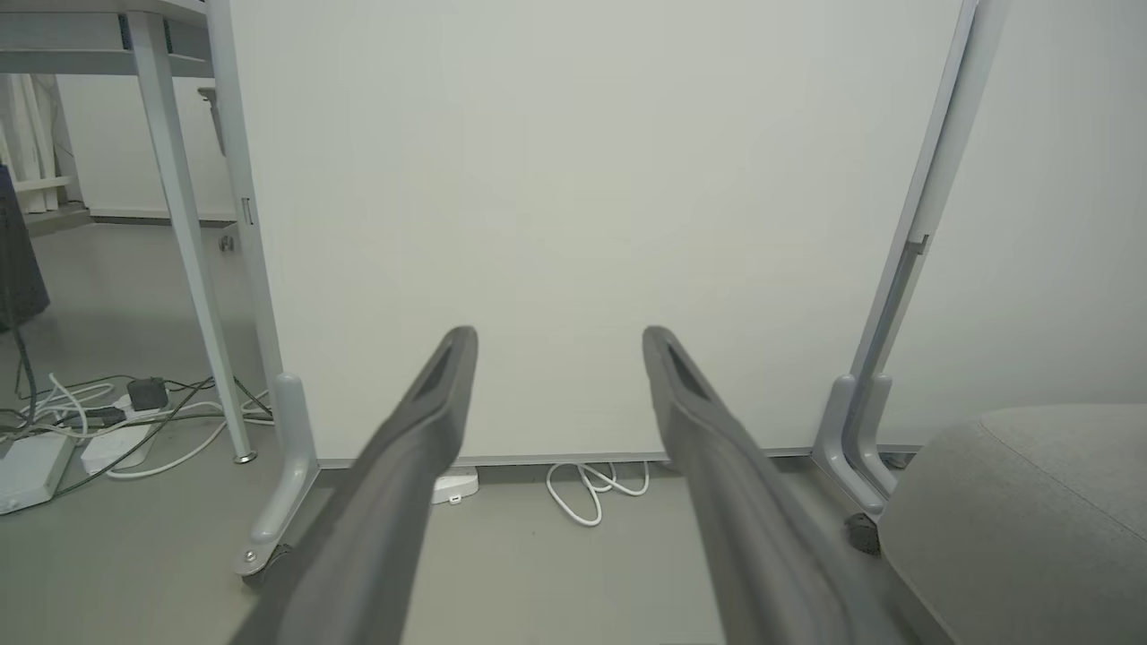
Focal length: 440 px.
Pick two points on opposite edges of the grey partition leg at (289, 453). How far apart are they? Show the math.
Real size ≈ 24.3 cm
Opposite edges: (265, 564), (303, 392)
Size in the image = √((303 − 265)² + (564 − 392)²) = 176 px
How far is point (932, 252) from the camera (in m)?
0.722
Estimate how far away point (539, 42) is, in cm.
55.0
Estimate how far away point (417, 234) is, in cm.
62.0
